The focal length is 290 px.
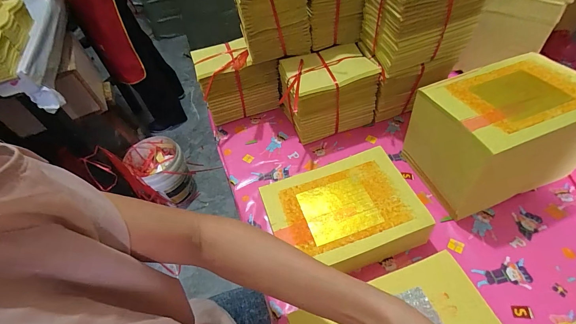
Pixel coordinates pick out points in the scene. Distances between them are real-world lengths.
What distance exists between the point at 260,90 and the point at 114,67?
120.2 cm

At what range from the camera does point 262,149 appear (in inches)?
23.98

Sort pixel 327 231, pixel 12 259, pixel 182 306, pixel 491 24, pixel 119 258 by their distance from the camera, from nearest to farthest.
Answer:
pixel 12 259 < pixel 119 258 < pixel 182 306 < pixel 327 231 < pixel 491 24

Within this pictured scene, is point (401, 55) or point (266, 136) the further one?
point (266, 136)

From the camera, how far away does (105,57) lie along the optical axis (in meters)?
1.43

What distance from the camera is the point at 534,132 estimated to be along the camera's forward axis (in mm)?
375

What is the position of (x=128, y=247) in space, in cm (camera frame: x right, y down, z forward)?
(-14.1, 7.6, 25.5)

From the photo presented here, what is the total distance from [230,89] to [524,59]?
0.53m

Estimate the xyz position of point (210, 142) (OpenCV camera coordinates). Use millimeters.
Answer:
(-460, -113, 1710)

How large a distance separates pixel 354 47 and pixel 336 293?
48.5 cm

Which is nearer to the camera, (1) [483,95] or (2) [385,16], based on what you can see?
(1) [483,95]

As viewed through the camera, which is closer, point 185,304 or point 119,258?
point 119,258

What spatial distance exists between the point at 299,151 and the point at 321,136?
0.189 ft

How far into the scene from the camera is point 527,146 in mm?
417

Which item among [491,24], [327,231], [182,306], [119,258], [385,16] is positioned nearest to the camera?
[119,258]

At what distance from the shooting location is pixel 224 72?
0.58 meters

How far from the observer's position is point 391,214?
0.43 m

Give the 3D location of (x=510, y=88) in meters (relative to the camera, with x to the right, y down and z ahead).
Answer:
(0.332, -0.109, 0.430)

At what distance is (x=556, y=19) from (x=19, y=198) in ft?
2.56

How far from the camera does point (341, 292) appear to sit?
0.821 feet

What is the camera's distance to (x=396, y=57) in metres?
0.49

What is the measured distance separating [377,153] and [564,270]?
1.023ft

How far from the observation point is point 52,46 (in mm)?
1027
